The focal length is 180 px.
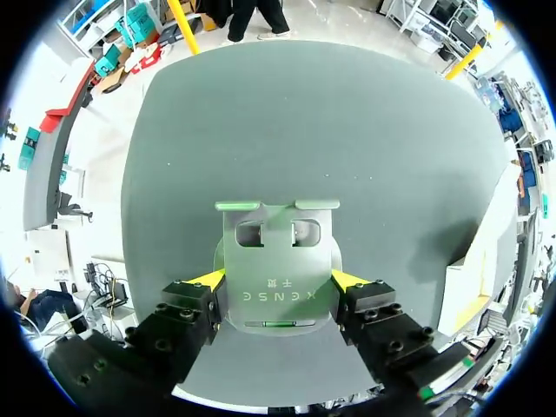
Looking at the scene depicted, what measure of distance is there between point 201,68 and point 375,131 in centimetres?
31.8

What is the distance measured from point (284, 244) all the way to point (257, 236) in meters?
0.015

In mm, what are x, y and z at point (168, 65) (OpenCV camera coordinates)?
(-235, -292, 249)

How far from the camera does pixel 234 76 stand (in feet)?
0.788

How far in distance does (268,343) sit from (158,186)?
0.875 feet

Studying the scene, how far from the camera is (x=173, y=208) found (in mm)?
216

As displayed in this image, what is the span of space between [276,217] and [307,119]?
18.6cm

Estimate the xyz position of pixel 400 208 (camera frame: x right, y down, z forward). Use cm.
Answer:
(17.0, 0.7, 21.7)

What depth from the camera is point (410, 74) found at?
25.0cm

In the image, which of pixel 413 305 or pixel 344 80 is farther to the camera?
pixel 344 80

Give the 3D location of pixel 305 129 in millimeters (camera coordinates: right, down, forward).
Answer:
(34, -100, 228)

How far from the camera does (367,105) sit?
0.234 metres

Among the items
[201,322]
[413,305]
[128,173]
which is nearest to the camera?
[201,322]

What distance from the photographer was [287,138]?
0.743ft

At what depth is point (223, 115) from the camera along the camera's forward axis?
0.231 metres

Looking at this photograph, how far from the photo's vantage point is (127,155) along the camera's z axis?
0.226 m

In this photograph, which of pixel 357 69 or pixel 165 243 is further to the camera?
pixel 357 69

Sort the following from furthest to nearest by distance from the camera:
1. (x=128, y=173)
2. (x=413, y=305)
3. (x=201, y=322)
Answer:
(x=128, y=173) → (x=413, y=305) → (x=201, y=322)

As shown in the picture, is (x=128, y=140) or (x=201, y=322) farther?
(x=128, y=140)

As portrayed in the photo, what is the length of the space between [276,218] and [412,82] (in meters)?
0.419

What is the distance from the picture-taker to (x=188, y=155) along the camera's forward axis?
224 mm

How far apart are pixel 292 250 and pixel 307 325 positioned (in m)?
0.053

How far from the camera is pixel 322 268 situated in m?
0.092
